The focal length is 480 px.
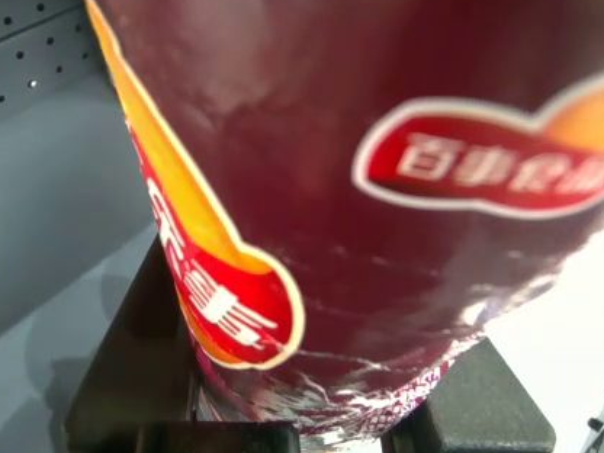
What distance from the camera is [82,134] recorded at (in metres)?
0.316

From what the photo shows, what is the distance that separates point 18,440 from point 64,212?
13.1cm

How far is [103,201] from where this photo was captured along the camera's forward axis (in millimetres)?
283

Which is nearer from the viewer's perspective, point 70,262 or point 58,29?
point 70,262

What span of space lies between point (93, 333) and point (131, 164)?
121mm

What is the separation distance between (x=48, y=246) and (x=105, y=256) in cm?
3.3

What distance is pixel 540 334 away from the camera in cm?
45.7

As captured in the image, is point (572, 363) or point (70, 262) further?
point (572, 363)

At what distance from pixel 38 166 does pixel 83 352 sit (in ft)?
0.457

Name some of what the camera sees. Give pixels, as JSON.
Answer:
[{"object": "can", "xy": [359, 145]}]

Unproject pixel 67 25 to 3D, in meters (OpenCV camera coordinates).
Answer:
(-0.171, -0.147, 0.325)

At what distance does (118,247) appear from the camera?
26.5cm

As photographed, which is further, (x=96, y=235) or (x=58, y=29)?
(x=58, y=29)

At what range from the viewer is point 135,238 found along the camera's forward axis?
27.1cm

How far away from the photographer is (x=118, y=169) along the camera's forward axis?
0.989ft

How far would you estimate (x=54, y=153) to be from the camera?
0.303 metres

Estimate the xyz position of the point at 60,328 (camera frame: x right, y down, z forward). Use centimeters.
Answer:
(-12.4, 5.3, 22.9)

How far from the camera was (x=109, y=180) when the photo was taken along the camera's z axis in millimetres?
294
